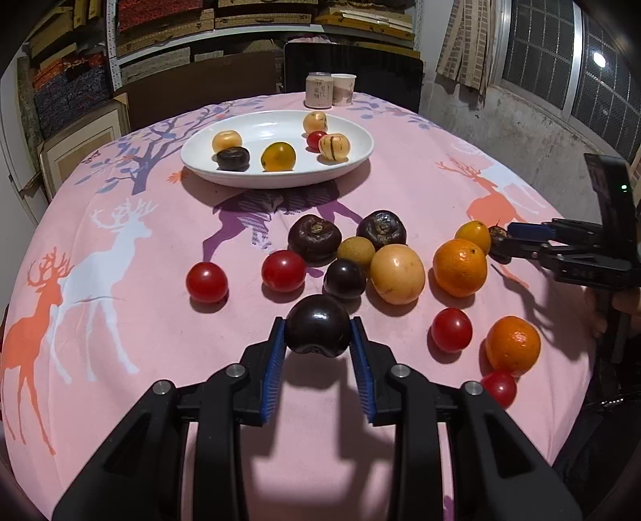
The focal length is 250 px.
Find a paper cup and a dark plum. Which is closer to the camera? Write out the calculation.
Paper cup: pixel (343, 89), depth ≈ 49.3 cm
Dark plum: pixel (319, 327), depth ≈ 10.7 cm
Comparison: 10.7 < 49.3
Closer to the camera: dark plum
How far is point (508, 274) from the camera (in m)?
0.195
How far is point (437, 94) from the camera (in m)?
1.301
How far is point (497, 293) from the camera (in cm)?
18.2
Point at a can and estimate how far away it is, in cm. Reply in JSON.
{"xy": [319, 90], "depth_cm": 46.7}
